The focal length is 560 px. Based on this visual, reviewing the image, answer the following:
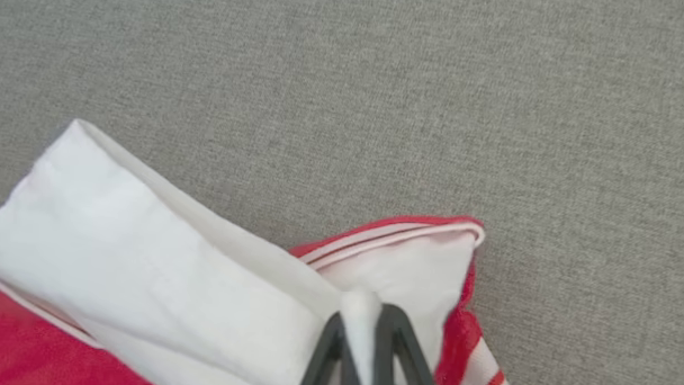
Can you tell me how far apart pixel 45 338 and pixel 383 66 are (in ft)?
0.584

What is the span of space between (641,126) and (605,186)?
0.088 feet

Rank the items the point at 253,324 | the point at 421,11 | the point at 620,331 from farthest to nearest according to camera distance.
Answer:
1. the point at 421,11
2. the point at 620,331
3. the point at 253,324

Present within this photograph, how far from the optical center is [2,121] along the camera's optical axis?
28.3cm

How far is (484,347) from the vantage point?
0.174 metres

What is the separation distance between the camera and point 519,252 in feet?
0.620

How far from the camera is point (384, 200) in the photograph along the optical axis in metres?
0.209

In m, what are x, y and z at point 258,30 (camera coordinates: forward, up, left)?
(0.262, 0.071, 0.038)

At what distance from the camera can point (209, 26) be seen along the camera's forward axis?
0.889ft

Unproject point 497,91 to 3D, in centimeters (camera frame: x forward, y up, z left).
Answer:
(21.8, 3.8, -6.0)

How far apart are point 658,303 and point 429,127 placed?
10.2 cm

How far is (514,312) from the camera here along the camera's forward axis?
0.594 ft

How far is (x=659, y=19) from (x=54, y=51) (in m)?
0.278

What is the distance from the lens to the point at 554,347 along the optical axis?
174 millimetres

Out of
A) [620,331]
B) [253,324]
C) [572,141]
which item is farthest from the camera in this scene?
[572,141]

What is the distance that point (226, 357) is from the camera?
0.107 meters

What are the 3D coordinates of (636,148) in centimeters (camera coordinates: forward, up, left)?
(19.6, 1.6, -10.4)

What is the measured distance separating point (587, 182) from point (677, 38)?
69 mm

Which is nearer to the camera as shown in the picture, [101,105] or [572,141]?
[572,141]

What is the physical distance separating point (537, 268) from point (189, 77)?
6.78 inches

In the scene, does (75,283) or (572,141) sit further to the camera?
(572,141)

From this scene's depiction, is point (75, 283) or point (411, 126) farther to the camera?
point (411, 126)

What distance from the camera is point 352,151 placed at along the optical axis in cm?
22.2
